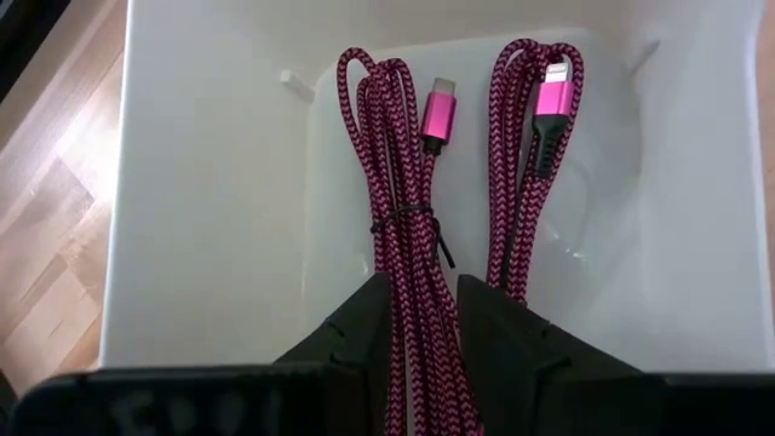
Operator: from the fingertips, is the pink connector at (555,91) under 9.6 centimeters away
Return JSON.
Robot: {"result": true}
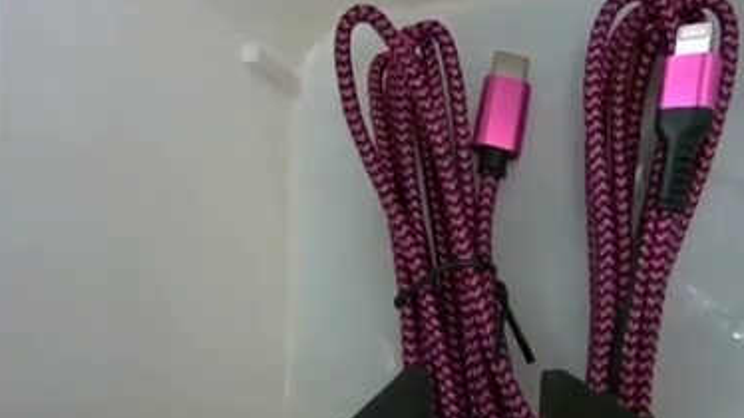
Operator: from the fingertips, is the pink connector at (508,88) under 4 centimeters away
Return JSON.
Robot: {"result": false}
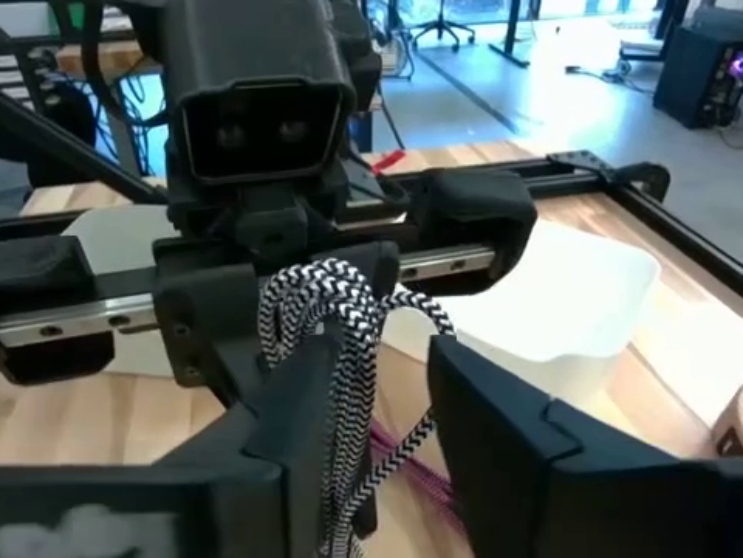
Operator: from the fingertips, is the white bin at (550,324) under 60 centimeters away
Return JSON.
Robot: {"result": true}
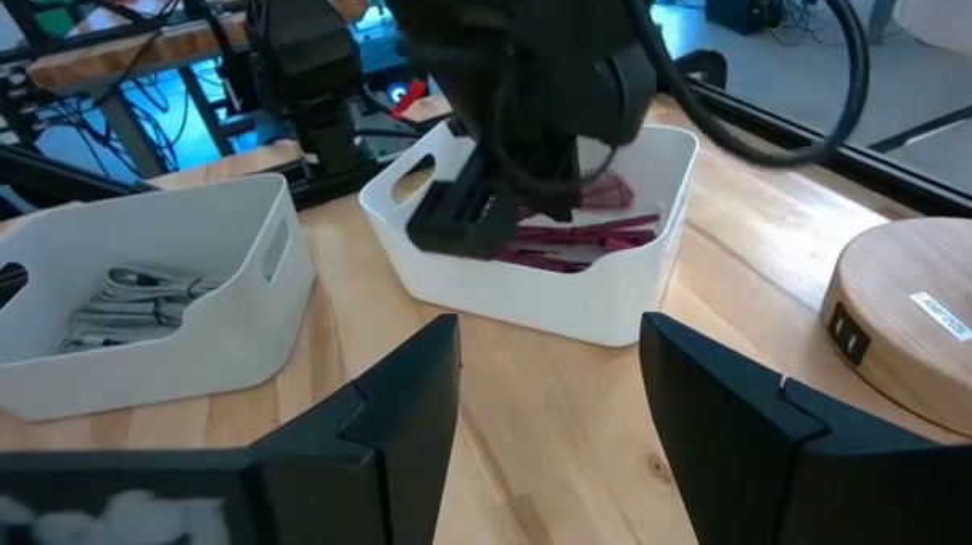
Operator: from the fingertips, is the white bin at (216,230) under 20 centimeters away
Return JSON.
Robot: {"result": false}
